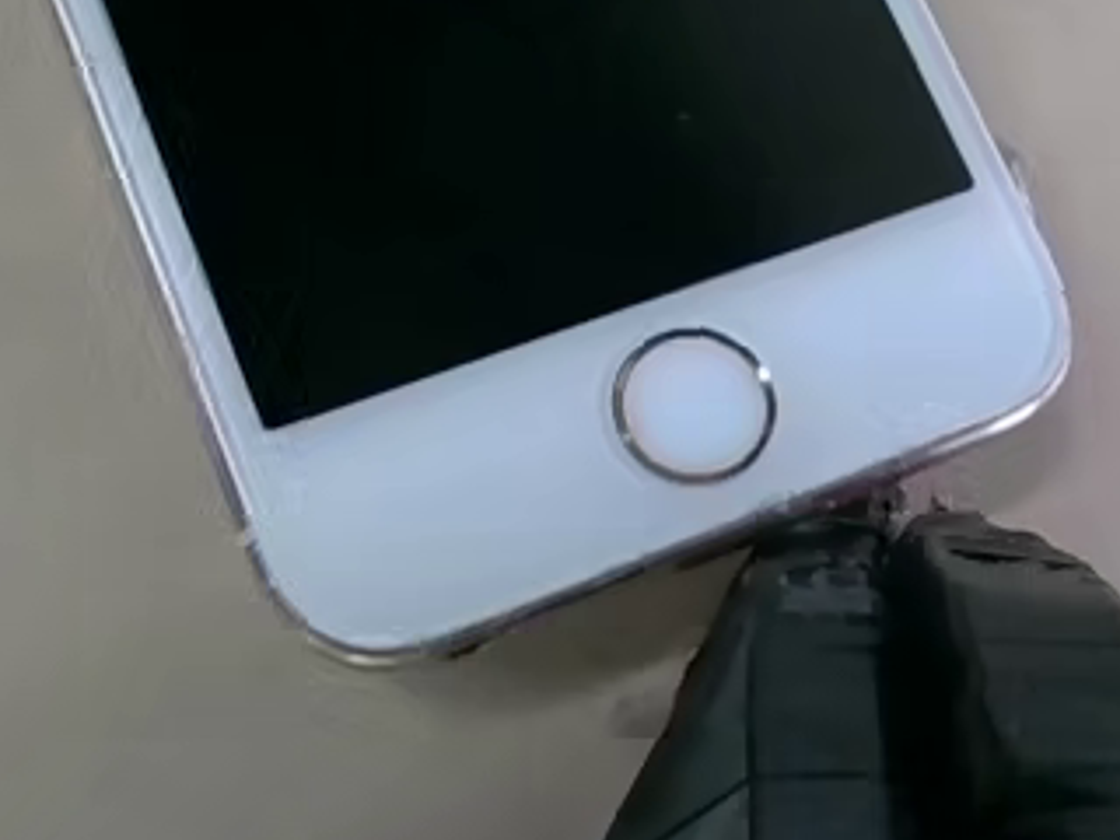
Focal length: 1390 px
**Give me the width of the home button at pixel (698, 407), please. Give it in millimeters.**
11 millimeters

